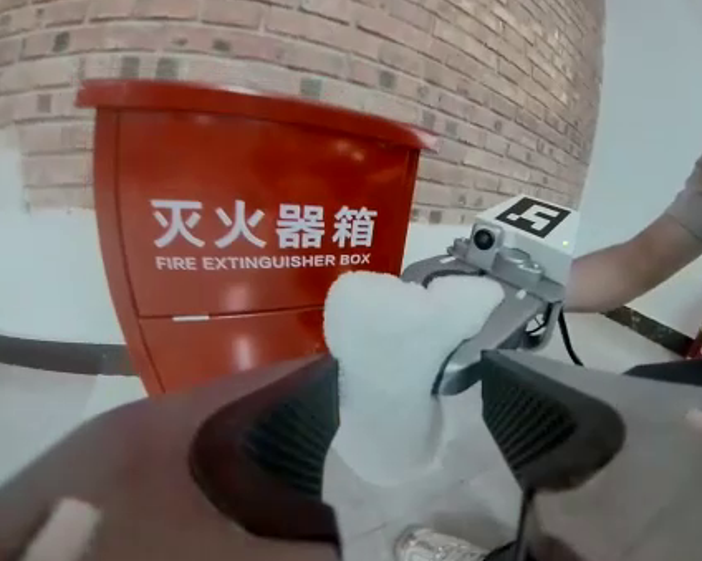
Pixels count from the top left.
**Question:** Guess how far the spot at [269, 204] is from the lens. Answer in millimeters. Return JSON.
**Answer:** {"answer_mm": 231}

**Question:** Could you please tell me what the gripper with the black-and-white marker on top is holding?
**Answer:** A white, fluffy cloth-like item

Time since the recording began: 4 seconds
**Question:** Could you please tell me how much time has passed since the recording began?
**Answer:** 4 seconds have passed since the recording began.

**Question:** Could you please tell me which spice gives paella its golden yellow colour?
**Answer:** Saffron

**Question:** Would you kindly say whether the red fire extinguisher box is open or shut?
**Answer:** It is shut

**Question:** how far apart the spot at [245, 75] and the box at pixel [247, 237]
Answer in millimeters. Return JSON.
**Answer:** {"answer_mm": 364}

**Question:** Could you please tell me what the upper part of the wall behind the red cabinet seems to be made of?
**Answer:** Brick

